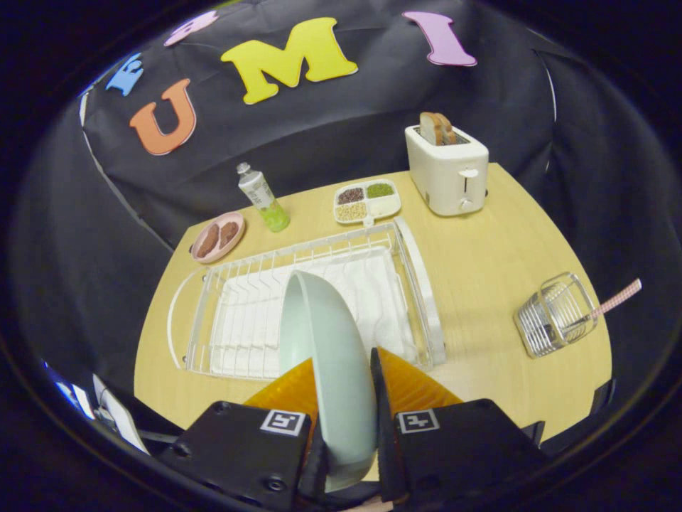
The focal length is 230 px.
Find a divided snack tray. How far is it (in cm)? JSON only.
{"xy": [367, 200], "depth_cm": 57.0}
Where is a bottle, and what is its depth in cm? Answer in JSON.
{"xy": [263, 197], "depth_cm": 48.7}
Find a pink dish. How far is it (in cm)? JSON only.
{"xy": [218, 235], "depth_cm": 62.6}
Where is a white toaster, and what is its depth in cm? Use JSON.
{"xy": [447, 171], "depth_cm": 36.5}
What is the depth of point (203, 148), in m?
0.544
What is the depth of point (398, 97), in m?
0.488
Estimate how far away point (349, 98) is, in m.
0.492
